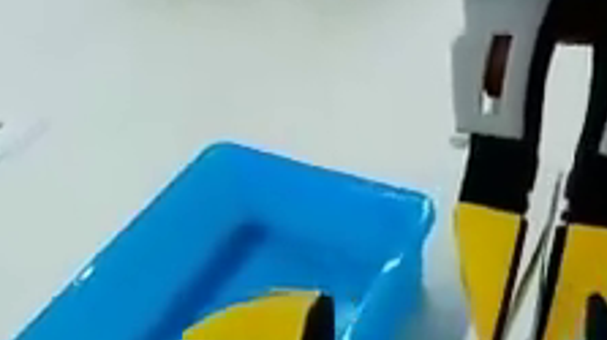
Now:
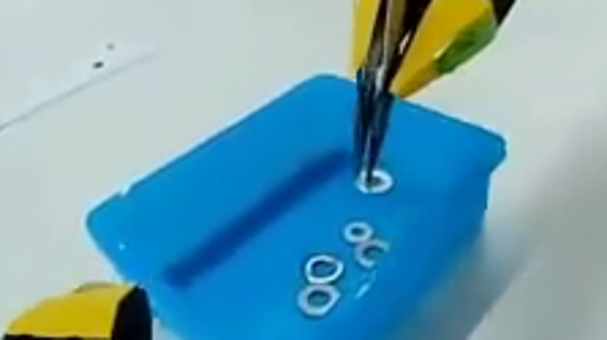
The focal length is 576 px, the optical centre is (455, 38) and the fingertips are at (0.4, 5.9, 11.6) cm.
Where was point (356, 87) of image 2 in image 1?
[258, 155]
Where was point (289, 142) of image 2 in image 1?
[197, 229]
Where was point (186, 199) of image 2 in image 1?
[97, 315]
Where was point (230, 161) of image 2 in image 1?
[136, 263]
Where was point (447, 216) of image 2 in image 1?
[384, 291]
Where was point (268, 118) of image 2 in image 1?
[170, 204]
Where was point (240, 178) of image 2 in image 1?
[151, 279]
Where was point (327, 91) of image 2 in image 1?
[229, 162]
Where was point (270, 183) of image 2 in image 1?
[182, 278]
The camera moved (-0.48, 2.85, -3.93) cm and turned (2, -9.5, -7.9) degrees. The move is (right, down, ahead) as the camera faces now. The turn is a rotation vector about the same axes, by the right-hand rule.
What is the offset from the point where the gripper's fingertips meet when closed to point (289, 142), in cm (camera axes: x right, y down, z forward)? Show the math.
Match in image 1: (197, 229)
Lens distortion: too large to triangulate
Depth ≈ 30.5 cm
Right of the camera ≈ -9.1 cm
Down from the camera ≈ 5.8 cm
From the fingertips = (right, down, depth) − fingertips = (-9.1, 5.8, 30.5) − (0.4, 5.9, 11.6) = (-9.5, -0.1, 18.9) cm
Between the fingers? no
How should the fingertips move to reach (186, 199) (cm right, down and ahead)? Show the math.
Match in image 1: (97, 315)
Lens distortion: too large to triangulate
Depth ≈ 24.7 cm
Right of the camera ≈ -12.9 cm
Down from the camera ≈ 7.8 cm
From the fingertips = (right, down, depth) − fingertips = (-12.9, 7.8, 24.7) − (0.4, 5.9, 11.6) = (-13.3, 1.9, 13.1) cm
Between the fingers? no
